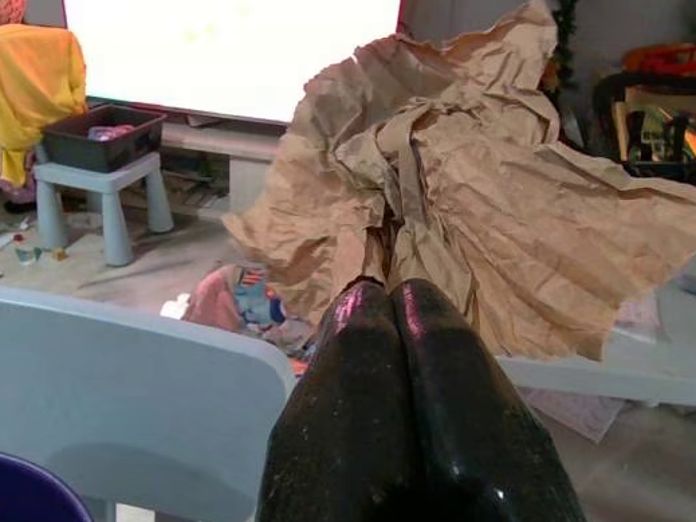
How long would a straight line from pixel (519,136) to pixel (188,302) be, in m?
They're about 0.978 m apart.
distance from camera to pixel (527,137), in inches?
It's 5.4 in away.
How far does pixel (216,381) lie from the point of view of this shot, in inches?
It's about 17.9 in away.
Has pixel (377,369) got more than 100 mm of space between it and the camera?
no
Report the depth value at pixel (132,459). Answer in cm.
Estimated at 49.8 cm.
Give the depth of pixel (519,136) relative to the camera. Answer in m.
Depth: 0.138 m.
